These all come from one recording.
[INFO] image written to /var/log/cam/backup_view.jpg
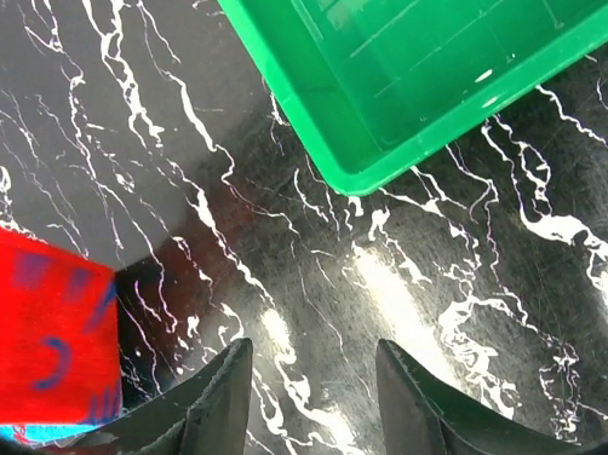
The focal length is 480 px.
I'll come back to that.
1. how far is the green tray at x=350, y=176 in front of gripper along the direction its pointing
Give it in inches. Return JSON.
{"estimate_in": 4.4}
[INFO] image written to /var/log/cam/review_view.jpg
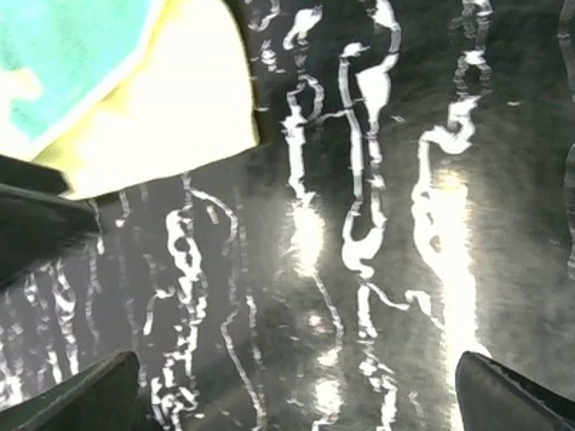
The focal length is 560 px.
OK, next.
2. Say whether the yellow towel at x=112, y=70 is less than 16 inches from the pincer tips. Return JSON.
{"estimate": true}
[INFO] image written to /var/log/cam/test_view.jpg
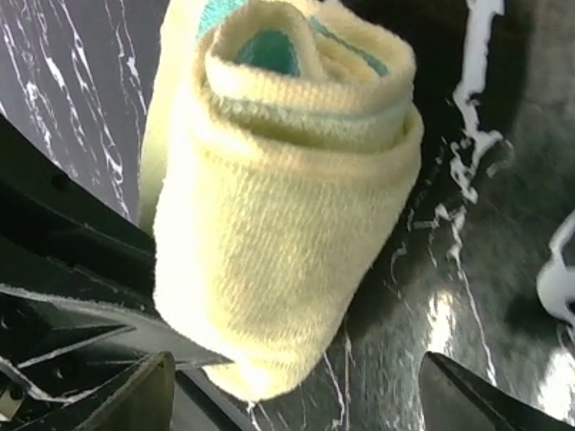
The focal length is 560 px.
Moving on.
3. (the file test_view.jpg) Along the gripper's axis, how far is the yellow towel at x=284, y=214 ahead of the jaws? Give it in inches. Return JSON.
{"estimate_in": 0.3}
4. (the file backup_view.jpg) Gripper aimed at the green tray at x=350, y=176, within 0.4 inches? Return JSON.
{"estimate": false}
